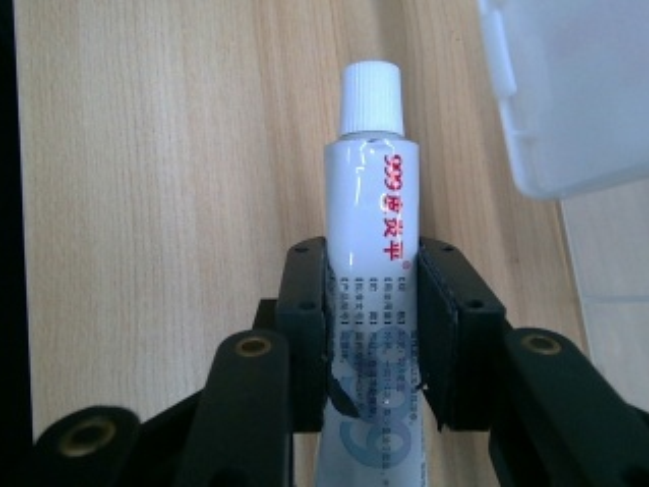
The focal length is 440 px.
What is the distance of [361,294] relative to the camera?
89 millimetres

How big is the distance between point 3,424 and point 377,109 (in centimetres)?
15.0

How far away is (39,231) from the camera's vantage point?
146 millimetres

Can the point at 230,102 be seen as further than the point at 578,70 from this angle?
Yes

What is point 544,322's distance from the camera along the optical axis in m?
0.144

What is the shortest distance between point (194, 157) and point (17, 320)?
3.08 inches

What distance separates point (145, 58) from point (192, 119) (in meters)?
0.028

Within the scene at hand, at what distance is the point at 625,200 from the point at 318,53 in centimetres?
11.8

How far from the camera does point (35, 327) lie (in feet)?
0.466

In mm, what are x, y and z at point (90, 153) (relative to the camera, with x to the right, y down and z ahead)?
(-79, -30, 150)

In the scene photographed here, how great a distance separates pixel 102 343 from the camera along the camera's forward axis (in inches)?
5.58

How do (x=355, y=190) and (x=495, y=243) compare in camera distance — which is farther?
(x=495, y=243)

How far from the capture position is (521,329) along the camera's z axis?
72mm

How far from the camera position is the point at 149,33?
15.6 cm

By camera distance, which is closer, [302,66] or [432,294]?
[432,294]

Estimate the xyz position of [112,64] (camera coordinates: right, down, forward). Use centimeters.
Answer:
(-7.3, -6.2, 15.4)

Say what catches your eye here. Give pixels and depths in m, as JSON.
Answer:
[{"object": "white ointment tube", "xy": [373, 251], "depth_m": 0.090}]

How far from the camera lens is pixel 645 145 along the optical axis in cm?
7.7
